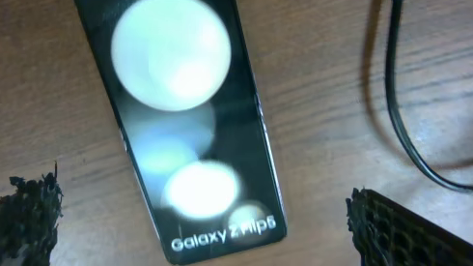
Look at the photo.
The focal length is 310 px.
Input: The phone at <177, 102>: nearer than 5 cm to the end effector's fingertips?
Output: no
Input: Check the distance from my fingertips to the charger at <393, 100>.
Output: 11.4 cm
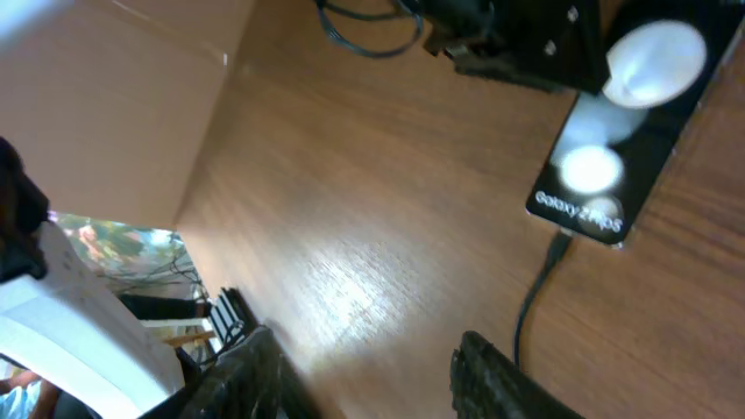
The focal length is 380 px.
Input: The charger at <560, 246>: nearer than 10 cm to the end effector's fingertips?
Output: no
